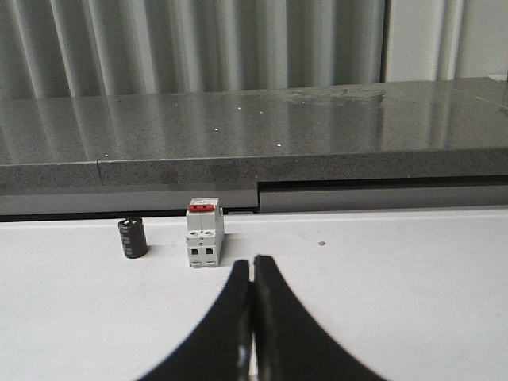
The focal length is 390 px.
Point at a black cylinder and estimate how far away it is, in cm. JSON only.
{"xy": [131, 228], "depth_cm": 48.4}
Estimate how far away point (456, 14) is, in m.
1.005
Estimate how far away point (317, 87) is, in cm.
106.1
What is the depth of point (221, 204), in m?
0.592
